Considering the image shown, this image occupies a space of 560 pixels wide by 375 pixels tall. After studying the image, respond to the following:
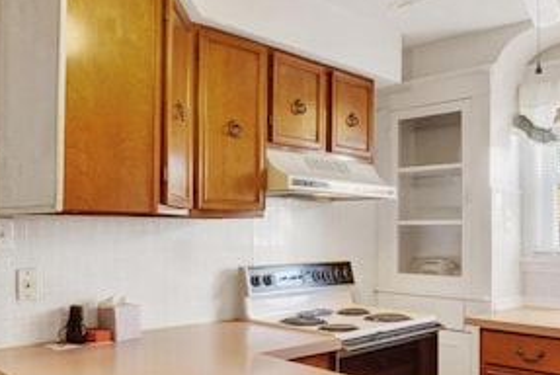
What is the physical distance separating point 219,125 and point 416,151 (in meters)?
1.49

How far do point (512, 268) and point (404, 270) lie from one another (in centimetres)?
64

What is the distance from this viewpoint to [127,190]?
1.90 meters

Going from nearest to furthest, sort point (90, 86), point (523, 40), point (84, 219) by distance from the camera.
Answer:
point (90, 86) → point (84, 219) → point (523, 40)

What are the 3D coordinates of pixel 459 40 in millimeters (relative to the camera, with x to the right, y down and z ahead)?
(1020, -820, 3233)

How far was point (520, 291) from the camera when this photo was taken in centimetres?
320

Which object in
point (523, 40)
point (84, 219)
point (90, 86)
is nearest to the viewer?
point (90, 86)

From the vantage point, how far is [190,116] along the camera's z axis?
2349 millimetres

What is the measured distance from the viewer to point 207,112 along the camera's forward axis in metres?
2.44

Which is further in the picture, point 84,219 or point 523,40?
point 523,40

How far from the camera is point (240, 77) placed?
8.40 ft

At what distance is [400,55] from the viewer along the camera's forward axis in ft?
10.8

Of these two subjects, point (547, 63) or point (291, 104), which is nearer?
point (291, 104)

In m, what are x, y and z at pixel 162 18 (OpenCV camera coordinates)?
(-0.37, -0.55, 2.03)

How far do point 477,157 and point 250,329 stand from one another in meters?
1.56

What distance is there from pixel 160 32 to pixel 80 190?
0.60m

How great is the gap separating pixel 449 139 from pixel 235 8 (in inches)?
60.0

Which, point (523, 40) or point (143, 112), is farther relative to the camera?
point (523, 40)

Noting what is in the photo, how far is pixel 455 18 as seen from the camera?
9.72 feet

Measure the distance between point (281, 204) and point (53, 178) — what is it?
4.89ft

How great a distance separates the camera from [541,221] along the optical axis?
325cm

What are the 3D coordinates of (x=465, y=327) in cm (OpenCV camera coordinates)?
(103, 78, 302)

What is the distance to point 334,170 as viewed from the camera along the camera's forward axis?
9.13ft
